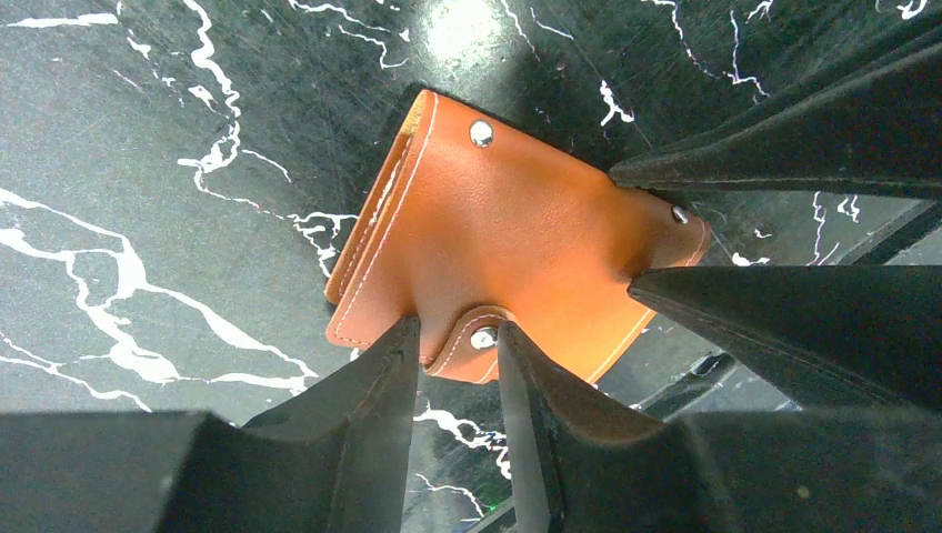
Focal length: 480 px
what's the forward distance to the brown card holder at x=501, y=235 from the fingertips along the tool axis
Report lengths in cm. -> 1.2
How far must the arm move sideways so the gripper is aligned with the brown card holder in cm? Use signs: + is right. -> 1.3
